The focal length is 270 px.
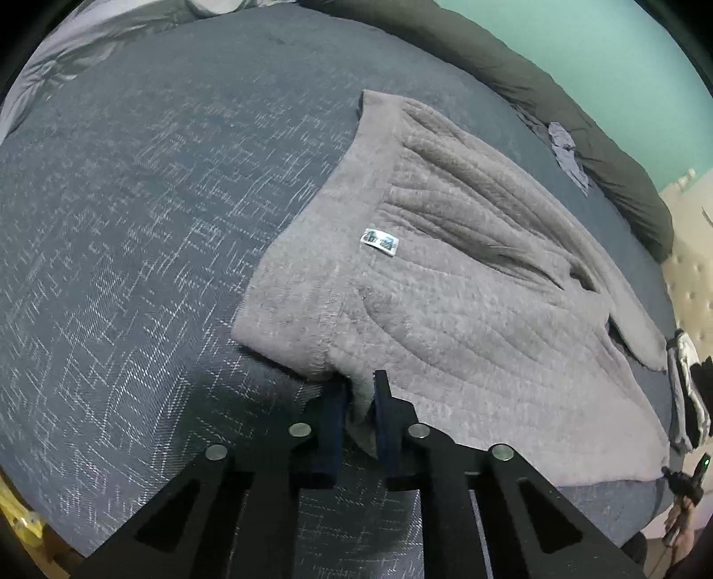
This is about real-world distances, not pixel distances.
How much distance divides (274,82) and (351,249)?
247mm

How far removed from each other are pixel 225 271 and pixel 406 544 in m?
0.187

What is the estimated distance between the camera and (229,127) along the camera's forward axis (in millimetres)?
178

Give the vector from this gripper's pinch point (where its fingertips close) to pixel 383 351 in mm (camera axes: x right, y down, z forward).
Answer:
(15, -14, 7)

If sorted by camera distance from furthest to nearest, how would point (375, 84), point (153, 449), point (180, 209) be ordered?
point (375, 84), point (180, 209), point (153, 449)

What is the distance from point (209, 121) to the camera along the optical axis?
0.174 m

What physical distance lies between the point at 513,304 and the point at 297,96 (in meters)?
0.283

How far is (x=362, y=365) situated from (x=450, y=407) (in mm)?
62

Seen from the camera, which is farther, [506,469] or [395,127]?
[395,127]

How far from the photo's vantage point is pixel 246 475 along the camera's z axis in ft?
0.216

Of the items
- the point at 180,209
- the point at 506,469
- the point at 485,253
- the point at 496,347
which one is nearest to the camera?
the point at 506,469

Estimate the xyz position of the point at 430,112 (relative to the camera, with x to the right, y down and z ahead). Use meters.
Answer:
(0.073, -0.187, 0.210)

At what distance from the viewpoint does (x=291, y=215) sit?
0.166 metres

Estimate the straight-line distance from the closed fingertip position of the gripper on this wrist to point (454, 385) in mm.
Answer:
64

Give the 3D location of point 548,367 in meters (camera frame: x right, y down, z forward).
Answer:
(0.163, 0.049, 0.189)

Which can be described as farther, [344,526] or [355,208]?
[355,208]

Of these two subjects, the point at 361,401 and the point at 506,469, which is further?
the point at 361,401

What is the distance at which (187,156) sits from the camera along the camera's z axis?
155 millimetres

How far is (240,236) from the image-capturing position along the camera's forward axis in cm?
14.9

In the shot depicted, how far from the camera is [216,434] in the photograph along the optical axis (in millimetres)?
109

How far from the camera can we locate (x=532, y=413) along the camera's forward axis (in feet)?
0.551

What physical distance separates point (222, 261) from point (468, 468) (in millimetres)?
147

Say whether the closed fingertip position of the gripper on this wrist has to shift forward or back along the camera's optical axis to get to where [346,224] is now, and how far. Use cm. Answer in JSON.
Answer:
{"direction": "forward", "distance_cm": 3.0}

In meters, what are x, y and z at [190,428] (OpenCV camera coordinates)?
(-0.076, 0.055, 0.105)

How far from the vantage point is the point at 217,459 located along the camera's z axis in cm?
6.7

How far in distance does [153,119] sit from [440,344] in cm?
29.7

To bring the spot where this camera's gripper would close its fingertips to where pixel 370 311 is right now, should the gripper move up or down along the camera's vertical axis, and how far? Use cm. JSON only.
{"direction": "up", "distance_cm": 3.4}
